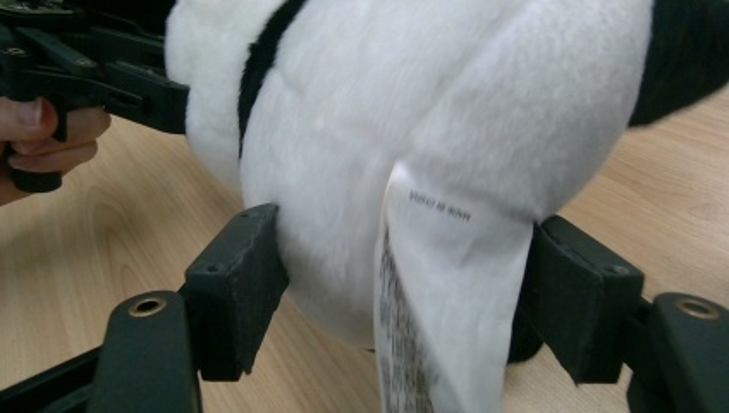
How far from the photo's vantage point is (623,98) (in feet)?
0.27

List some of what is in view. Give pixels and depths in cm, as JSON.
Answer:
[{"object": "sewn label", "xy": [447, 293], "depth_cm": 9.1}]

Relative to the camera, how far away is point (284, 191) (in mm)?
115

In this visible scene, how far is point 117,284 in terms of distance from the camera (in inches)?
10.20

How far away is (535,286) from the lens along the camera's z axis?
84 mm

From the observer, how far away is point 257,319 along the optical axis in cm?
7.9

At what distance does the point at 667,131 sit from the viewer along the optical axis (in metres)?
0.25

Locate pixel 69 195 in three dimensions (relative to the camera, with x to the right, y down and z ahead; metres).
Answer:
(-0.267, -0.011, 0.337)

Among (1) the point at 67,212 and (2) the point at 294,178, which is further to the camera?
(1) the point at 67,212

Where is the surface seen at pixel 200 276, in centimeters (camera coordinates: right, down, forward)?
(-2.9, 1.2, 6.6)

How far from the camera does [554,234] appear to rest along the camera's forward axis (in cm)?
8.0

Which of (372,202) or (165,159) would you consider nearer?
(372,202)

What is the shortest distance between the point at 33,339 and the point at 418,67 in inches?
11.86

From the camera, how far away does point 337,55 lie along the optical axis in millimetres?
108

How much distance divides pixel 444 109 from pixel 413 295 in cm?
4.5

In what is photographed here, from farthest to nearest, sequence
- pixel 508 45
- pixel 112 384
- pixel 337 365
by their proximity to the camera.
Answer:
pixel 337 365, pixel 508 45, pixel 112 384

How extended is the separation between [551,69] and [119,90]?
0.17m

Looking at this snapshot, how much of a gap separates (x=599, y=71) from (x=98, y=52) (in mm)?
245
